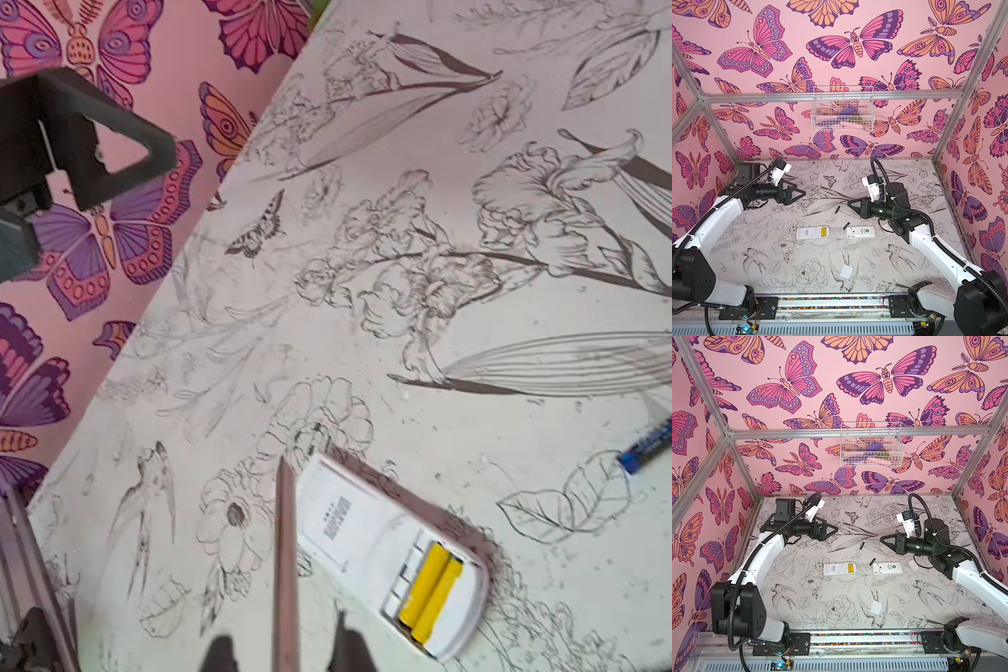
I'm trying to figure out if point <600, 654> or point <295, 395> is closer to the camera. Which? point <600, 654>
how far is point <295, 395> from point <600, 654> in real life
Give it in millimeters. Just the number. 262
For this image, determine the depth of point <575, 656>. Give it in millimeters. Just the number. 280
Estimate the true distance between point <575, 656> and point <55, 144>. Give it in millimeters. Just the number. 339
whether point <50, 238> is farther from the viewer than point <222, 554> Yes.
Determine whether point <164, 559> is located at a distance greater than 300 mm from the camera. Yes.
how far is it point <50, 238> to point <164, 559>
Give it in millimeters. Just the number. 400
